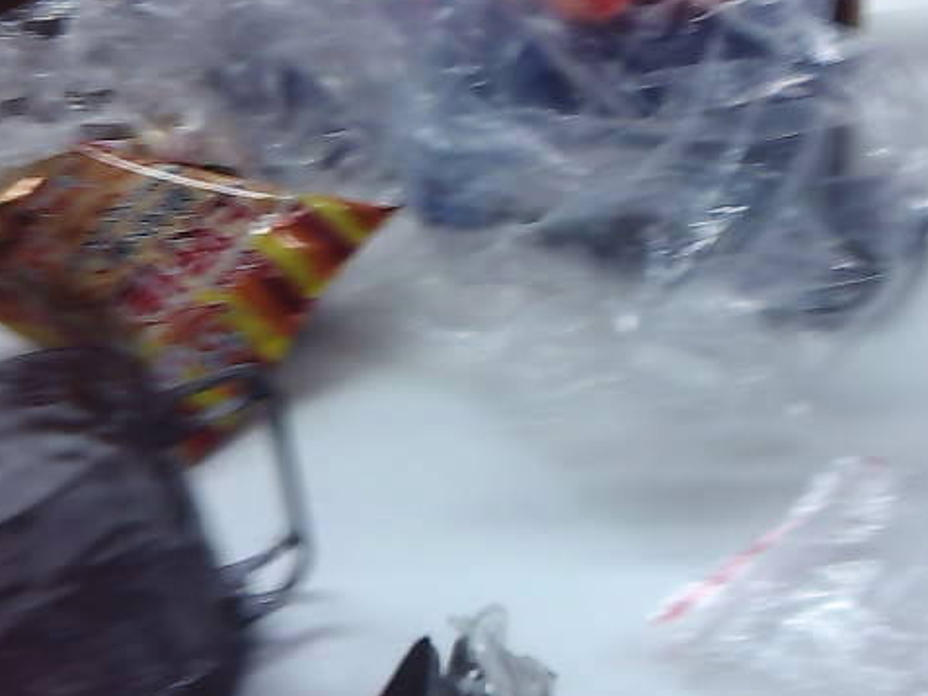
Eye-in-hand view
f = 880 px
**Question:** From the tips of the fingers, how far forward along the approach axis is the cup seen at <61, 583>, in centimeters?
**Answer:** About 7.2cm.

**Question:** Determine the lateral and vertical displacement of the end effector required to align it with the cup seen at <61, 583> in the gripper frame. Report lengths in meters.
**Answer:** Left: 0.097m / down: 0.077m.

